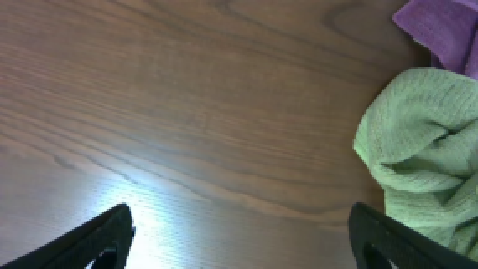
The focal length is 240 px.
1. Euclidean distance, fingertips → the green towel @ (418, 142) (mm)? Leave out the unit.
272
